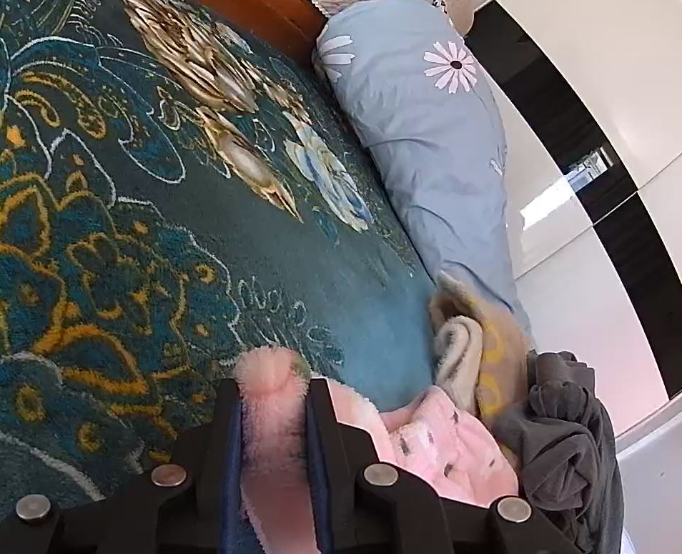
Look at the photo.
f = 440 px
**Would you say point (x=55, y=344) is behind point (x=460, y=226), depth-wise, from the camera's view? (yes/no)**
No.

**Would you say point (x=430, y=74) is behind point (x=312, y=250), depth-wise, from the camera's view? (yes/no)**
Yes.

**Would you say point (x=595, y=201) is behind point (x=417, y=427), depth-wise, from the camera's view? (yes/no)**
Yes.

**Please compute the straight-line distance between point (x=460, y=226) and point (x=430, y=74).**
12.4 inches.

